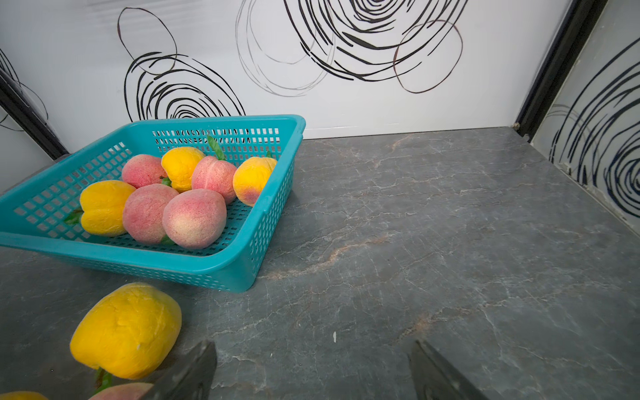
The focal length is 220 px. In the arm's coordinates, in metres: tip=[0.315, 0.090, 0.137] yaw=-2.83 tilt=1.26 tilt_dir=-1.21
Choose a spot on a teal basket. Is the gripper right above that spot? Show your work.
Teal basket: at (98, 250)
Going straight down, the gripper lands at: (343, 386)
Error right in the image ≈ -0.196 m
Error up in the image ≈ 0.074 m
Image right, in the arm's axes = (cos(yaw), sin(yaw)) = (cos(-2.83), sin(-2.83)) = (-0.952, -0.307)
Image up, in the arm's axes = (-sin(yaw), cos(yaw)) = (0.307, -0.952)
Move = error right · image right + error up · image up = -0.196 · (-0.952, -0.307) + 0.074 · (0.307, -0.952) = (0.209, -0.010) m
Target = tip + move = (0.315, 0.090) + (0.209, -0.010) = (0.524, 0.080) m
Length of the move = √(0.209² + (-0.010)²) = 0.209 m
Lined up (within 0.02 m)? 0.209 ≥ 0.02, so no
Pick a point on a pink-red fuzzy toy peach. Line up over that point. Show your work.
Pink-red fuzzy toy peach: at (194, 217)
Going straight down, the gripper lands at: (343, 386)
Error right in the image ≈ -0.164 m
Error up in the image ≈ 0.146 m
Image right, in the arm's axes = (cos(yaw), sin(yaw)) = (cos(-2.83), sin(-2.83)) = (-0.952, -0.307)
Image up, in the arm's axes = (-sin(yaw), cos(yaw)) = (0.307, -0.952)
Move = error right · image right + error up · image up = -0.164 · (-0.952, -0.307) + 0.146 · (0.307, -0.952) = (0.201, -0.089) m
Target = tip + move = (0.315, 0.090) + (0.201, -0.089) = (0.516, 0.001) m
Length of the move = √(0.201² + (-0.089)²) = 0.220 m
Lined up before moving (within 0.02 m)? 0.220 ≥ 0.02, so no
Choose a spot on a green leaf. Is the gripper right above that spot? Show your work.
Green leaf: at (212, 140)
Going straight down, the gripper lands at: (343, 386)
Error right in the image ≈ -0.176 m
Error up in the image ≈ 0.275 m
Image right, in the arm's axes = (cos(yaw), sin(yaw)) = (cos(-2.83), sin(-2.83)) = (-0.952, -0.307)
Image up, in the arm's axes = (-sin(yaw), cos(yaw)) = (0.307, -0.952)
Move = error right · image right + error up · image up = -0.176 · (-0.952, -0.307) + 0.275 · (0.307, -0.952) = (0.252, -0.208) m
Target = tip + move = (0.315, 0.090) + (0.252, -0.208) = (0.567, -0.118) m
Length of the move = √(0.252² + (-0.208)²) = 0.327 m
Lined up (within 0.02 m)? 0.327 ≥ 0.02, so no
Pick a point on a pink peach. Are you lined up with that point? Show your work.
Pink peach: at (212, 177)
Going straight down, the gripper lands at: (343, 386)
Error right in the image ≈ -0.172 m
Error up in the image ≈ 0.226 m
Image right, in the arm's axes = (cos(yaw), sin(yaw)) = (cos(-2.83), sin(-2.83)) = (-0.952, -0.307)
Image up, in the arm's axes = (-sin(yaw), cos(yaw)) = (0.307, -0.952)
Move = error right · image right + error up · image up = -0.172 · (-0.952, -0.307) + 0.226 · (0.307, -0.952) = (0.233, -0.162) m
Target = tip + move = (0.315, 0.090) + (0.233, -0.162) = (0.548, -0.072) m
Length of the move = √(0.233² + (-0.162)²) = 0.284 m
Lined up (within 0.02 m)? 0.284 ≥ 0.02, so no
